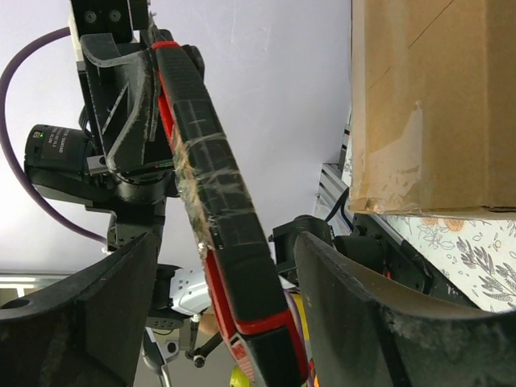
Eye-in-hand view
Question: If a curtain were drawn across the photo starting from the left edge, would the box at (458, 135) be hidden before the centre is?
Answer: no

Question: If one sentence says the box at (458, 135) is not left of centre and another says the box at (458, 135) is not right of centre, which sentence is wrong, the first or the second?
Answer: the second

